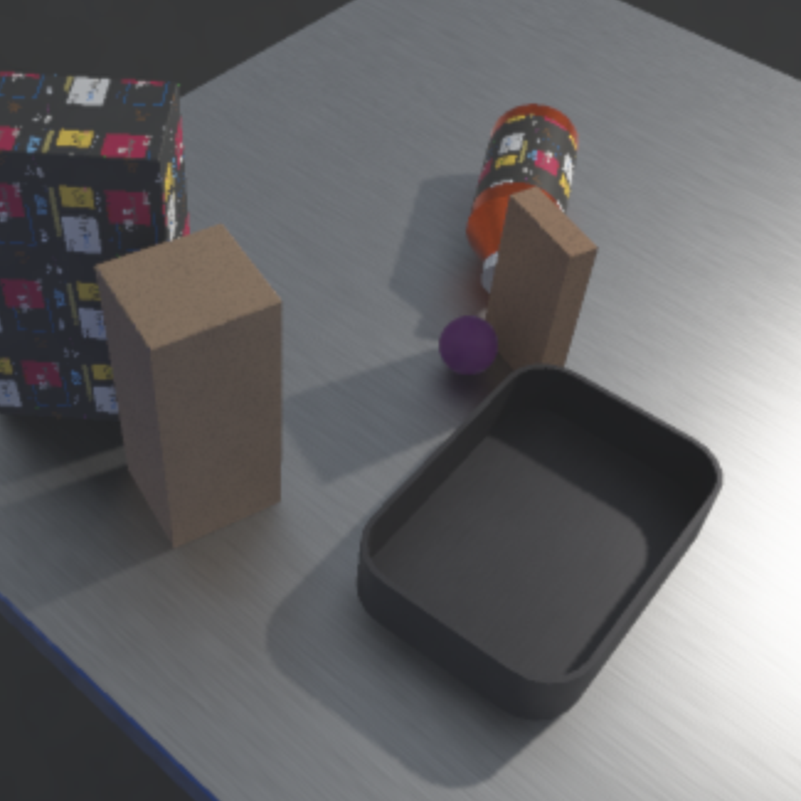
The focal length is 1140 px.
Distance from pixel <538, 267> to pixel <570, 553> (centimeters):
17.7
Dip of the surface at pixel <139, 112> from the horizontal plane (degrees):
0
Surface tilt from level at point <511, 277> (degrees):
90
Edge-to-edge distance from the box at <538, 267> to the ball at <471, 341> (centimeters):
0.8
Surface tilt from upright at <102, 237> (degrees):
0
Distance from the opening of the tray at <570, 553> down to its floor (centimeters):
3.9
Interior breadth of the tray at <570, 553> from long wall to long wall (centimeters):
13.8
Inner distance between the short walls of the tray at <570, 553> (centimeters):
19.6
